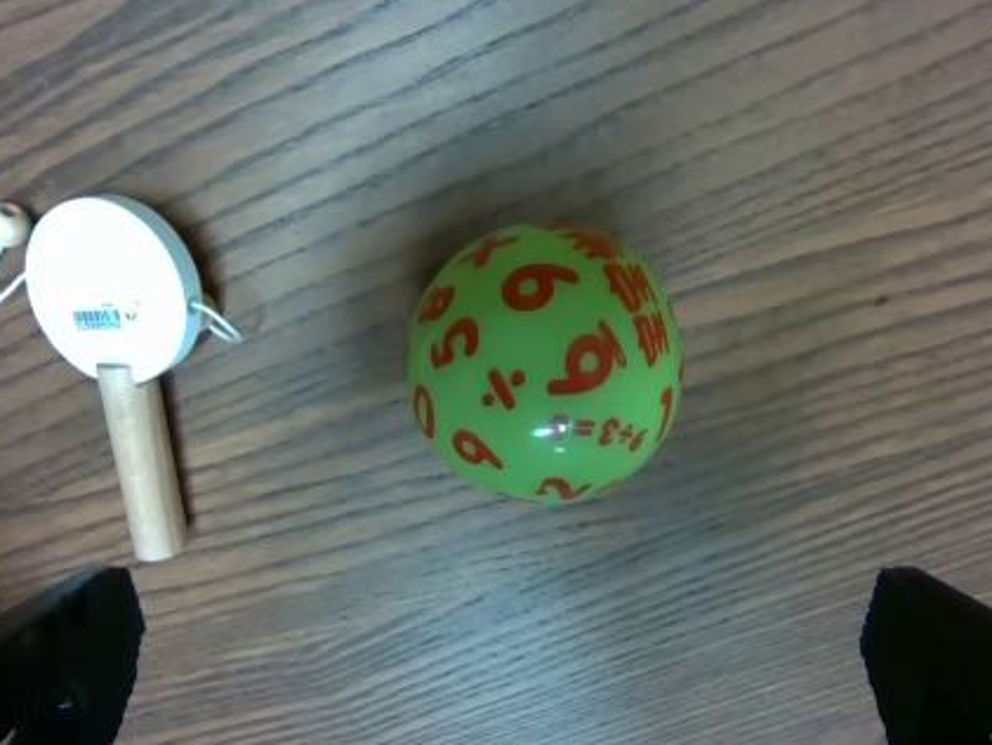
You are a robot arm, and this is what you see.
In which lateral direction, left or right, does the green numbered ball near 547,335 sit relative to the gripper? right
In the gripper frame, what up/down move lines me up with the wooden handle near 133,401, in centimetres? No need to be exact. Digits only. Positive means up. -3
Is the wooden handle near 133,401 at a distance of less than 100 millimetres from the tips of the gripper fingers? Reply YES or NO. NO
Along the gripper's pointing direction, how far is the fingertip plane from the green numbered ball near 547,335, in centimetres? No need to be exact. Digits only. 7
